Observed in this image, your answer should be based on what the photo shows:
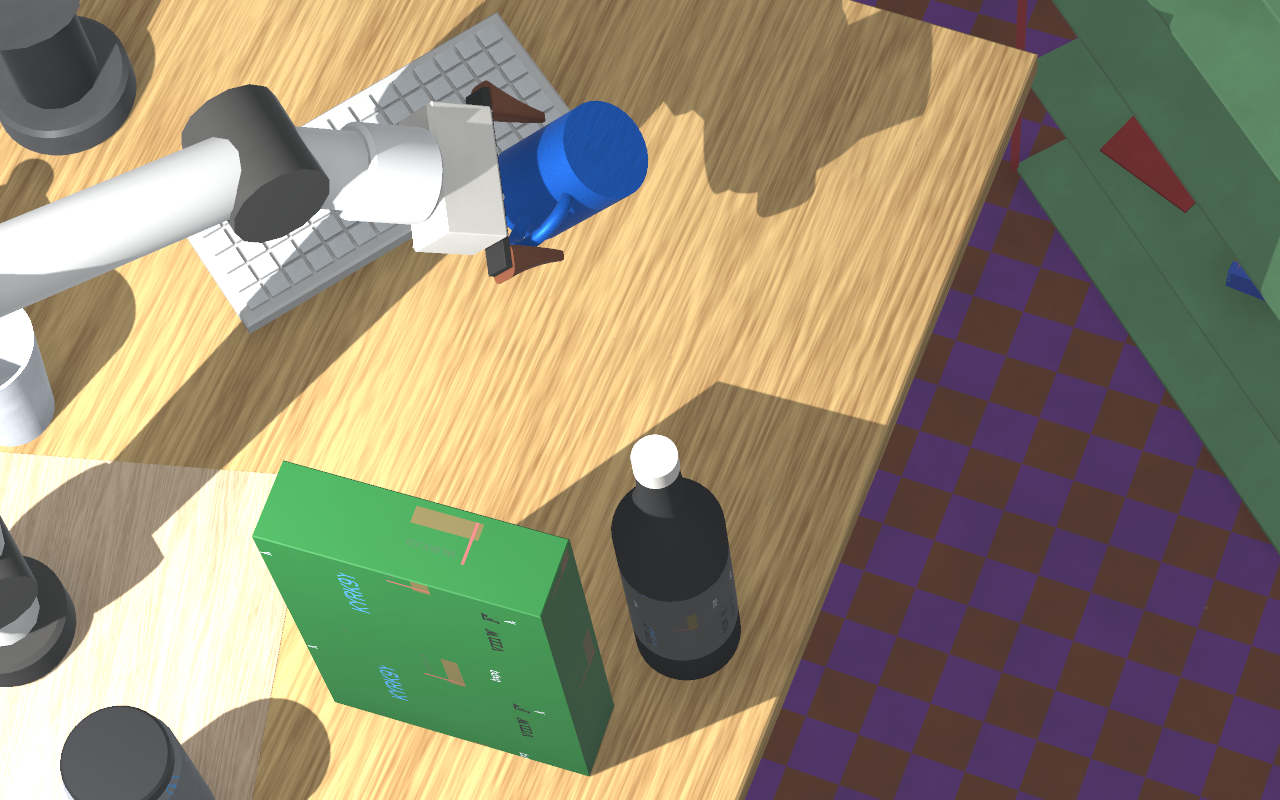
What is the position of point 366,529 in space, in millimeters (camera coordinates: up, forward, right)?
(-81, 1947, -171)

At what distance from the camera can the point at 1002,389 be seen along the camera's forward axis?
9.936ft

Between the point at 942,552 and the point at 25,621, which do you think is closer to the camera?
the point at 25,621

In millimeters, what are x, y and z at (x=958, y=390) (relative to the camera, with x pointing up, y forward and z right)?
(9, 3032, 310)

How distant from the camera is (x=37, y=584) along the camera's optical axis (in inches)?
88.41

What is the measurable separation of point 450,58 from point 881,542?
30.39 inches

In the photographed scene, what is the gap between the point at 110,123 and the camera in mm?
2430

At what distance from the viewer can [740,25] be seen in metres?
2.442

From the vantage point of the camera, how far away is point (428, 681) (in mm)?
2106

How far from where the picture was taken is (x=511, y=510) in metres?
2.278

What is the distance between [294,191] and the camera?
2.015m

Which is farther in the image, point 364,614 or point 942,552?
point 942,552

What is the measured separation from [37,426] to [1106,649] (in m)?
1.080

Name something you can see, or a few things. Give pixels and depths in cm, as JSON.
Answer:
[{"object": "bottle", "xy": [675, 566], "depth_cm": 203.4}]

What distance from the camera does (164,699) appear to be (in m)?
2.236

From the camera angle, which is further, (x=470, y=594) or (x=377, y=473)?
(x=377, y=473)

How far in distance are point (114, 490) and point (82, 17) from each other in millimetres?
400

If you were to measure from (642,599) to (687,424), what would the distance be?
9.49 inches
